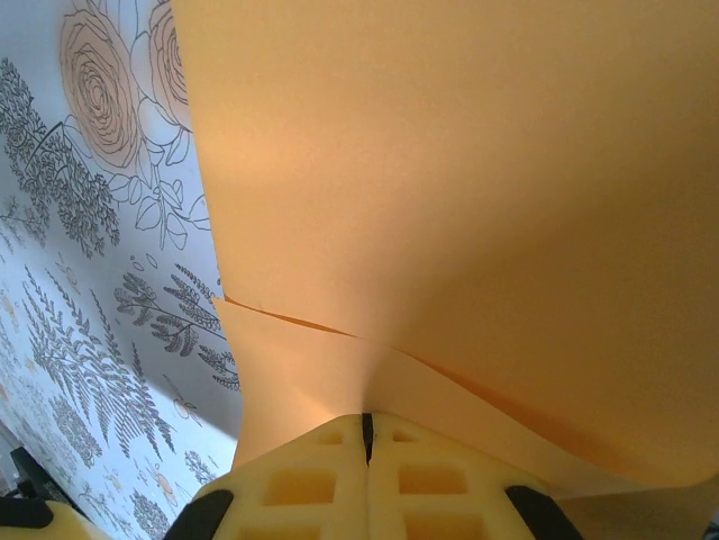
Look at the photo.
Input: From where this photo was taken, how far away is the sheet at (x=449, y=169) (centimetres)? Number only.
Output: 6.6
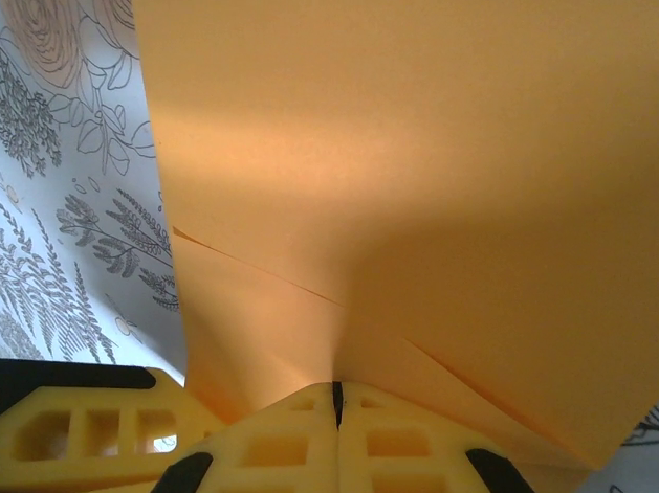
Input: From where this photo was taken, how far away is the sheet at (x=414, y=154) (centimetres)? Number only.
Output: 6.0
